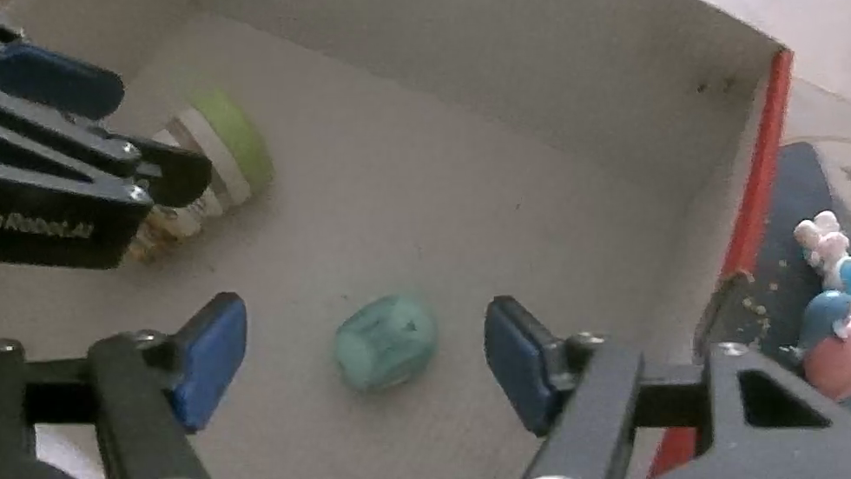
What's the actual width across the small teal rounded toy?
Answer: 4.0 centimeters
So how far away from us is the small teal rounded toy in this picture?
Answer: 22.5 centimeters
